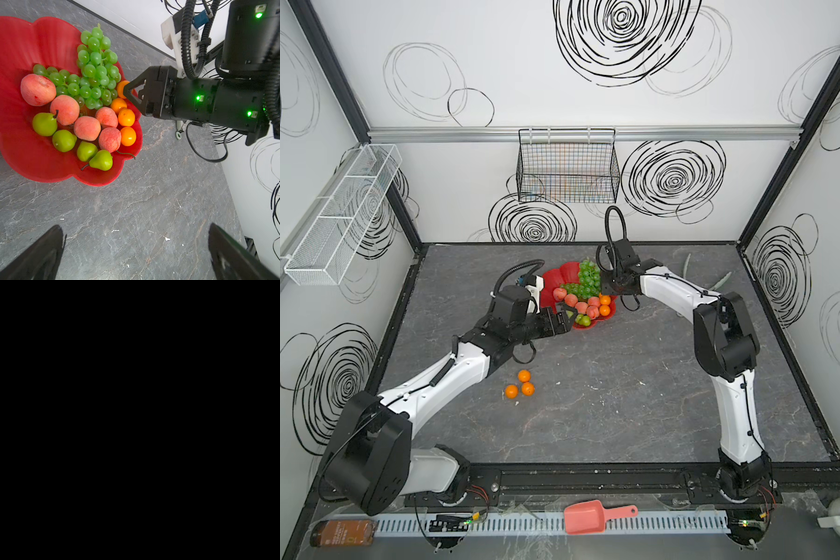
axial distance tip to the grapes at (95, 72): 211 mm
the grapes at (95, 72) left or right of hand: left
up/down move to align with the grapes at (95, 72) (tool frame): up: 66 mm
